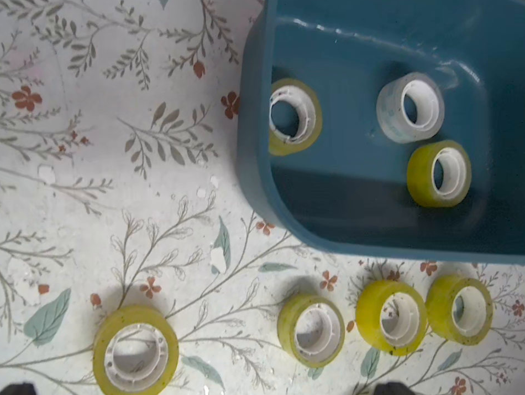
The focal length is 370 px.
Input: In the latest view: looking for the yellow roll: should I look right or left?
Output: right
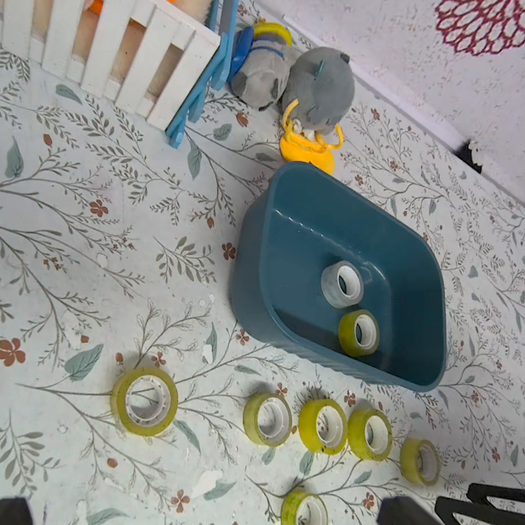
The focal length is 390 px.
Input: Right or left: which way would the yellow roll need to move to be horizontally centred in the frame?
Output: right
